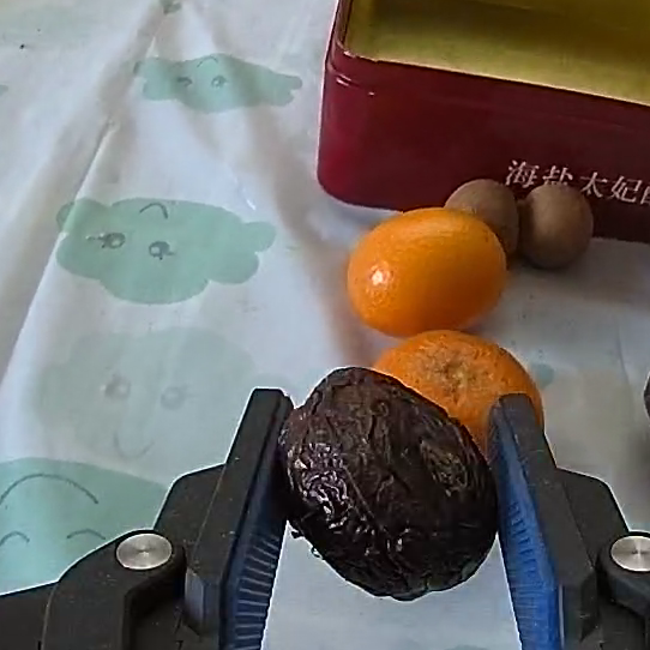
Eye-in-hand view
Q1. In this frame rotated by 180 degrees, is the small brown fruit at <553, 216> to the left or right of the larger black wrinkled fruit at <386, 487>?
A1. left

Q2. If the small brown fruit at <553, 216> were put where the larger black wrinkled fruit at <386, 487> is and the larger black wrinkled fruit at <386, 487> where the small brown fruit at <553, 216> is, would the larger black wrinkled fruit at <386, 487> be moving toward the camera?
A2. no

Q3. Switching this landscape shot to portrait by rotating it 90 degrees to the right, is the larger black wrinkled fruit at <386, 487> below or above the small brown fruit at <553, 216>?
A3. above

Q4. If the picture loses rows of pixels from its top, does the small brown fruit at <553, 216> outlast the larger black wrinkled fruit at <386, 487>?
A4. no

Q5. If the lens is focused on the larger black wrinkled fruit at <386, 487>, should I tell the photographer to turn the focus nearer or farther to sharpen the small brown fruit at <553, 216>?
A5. farther

